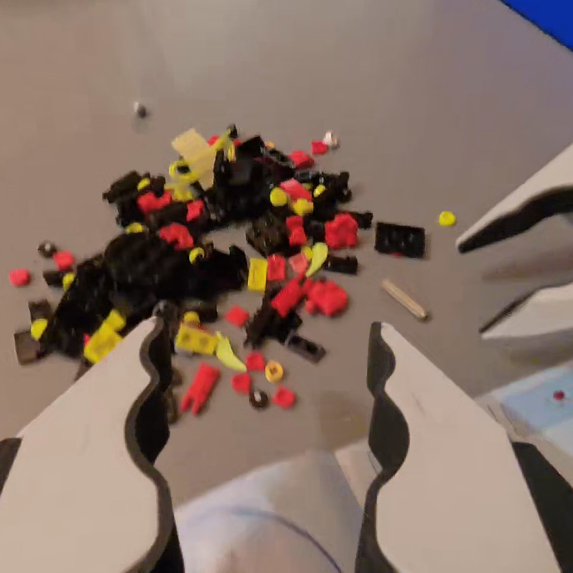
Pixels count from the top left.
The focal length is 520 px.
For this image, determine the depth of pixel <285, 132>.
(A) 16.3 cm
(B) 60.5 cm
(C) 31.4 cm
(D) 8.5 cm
C
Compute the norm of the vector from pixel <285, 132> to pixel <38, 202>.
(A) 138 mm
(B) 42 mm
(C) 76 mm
A
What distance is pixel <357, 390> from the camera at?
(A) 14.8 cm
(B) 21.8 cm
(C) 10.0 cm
B
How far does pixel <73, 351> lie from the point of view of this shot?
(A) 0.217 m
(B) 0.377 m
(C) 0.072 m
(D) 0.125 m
A
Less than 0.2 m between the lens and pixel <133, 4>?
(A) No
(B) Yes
A
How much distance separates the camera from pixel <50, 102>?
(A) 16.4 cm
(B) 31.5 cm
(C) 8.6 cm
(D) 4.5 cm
B
